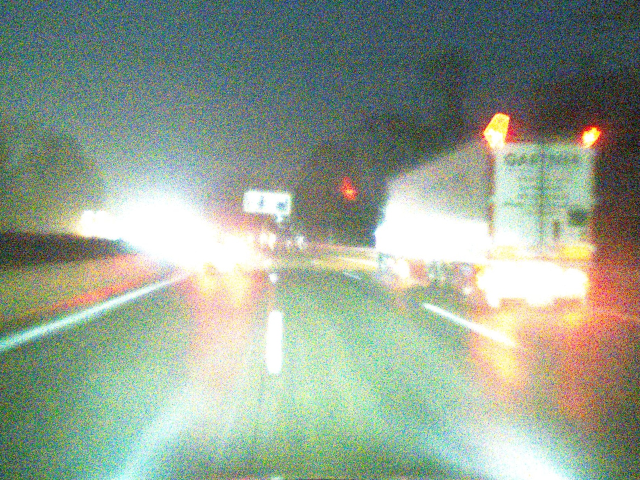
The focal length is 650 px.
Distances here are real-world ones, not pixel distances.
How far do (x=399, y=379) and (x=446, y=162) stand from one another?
1248 centimetres

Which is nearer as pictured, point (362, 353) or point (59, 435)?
point (59, 435)

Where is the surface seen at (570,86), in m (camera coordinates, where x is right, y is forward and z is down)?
(5.51, 14.21, -3.21)

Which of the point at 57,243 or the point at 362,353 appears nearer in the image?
the point at 362,353

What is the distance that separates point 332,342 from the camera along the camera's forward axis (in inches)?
392

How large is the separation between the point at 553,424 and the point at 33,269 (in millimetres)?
11714

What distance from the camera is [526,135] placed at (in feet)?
46.4

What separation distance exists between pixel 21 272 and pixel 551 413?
36.2 ft

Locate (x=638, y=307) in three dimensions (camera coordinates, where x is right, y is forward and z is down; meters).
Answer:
(6.93, 14.12, 1.40)

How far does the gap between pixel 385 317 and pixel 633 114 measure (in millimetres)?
6857

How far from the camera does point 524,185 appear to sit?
14.1 m

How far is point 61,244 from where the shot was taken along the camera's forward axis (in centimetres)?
1966

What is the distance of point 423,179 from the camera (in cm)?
2201

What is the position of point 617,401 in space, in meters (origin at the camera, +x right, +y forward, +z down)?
(2.88, 6.29, 1.49)

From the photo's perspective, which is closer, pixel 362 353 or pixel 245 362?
pixel 245 362

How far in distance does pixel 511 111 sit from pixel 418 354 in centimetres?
715

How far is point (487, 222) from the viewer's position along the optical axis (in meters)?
15.5

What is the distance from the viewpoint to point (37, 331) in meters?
10.9

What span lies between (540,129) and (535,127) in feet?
0.40

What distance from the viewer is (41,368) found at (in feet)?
25.5

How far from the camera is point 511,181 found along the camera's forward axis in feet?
46.3

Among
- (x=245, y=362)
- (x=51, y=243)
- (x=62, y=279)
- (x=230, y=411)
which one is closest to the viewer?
(x=230, y=411)

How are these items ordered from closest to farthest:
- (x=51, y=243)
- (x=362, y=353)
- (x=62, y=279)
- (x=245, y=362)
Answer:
(x=245, y=362)
(x=362, y=353)
(x=62, y=279)
(x=51, y=243)
